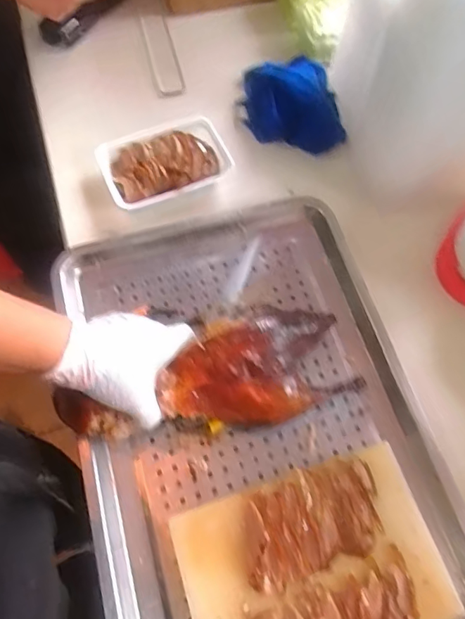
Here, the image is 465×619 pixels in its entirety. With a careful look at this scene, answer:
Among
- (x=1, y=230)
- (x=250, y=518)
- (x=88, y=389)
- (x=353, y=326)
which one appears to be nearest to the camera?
(x=88, y=389)

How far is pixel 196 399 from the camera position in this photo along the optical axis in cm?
45.0

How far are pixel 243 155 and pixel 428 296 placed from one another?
0.32 m

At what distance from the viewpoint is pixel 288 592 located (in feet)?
1.37

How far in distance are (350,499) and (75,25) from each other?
0.77 meters

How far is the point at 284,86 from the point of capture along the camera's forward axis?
662 millimetres

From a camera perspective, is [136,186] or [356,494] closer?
[356,494]

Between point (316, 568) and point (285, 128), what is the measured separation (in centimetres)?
55.7

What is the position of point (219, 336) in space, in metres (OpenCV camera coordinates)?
(-0.013, 0.026, 0.456)

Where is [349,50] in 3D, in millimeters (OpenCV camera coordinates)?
(153, -338, 617)

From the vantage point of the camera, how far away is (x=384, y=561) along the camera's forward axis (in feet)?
1.40

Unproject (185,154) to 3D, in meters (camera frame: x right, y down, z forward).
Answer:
(-0.062, -0.203, 0.621)

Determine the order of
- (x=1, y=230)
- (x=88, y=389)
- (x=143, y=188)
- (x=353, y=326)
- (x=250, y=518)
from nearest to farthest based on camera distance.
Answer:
1. (x=88, y=389)
2. (x=250, y=518)
3. (x=353, y=326)
4. (x=143, y=188)
5. (x=1, y=230)

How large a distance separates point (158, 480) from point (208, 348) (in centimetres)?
14.3

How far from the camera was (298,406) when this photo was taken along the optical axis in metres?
0.46

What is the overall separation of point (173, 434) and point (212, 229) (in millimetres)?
245

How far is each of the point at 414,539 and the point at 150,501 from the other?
0.820 ft

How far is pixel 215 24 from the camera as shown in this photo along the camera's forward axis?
76.2 cm

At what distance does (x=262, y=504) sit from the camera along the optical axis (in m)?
0.44

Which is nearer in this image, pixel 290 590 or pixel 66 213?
pixel 290 590

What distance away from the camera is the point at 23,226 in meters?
1.36

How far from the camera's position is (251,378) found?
17.57 inches
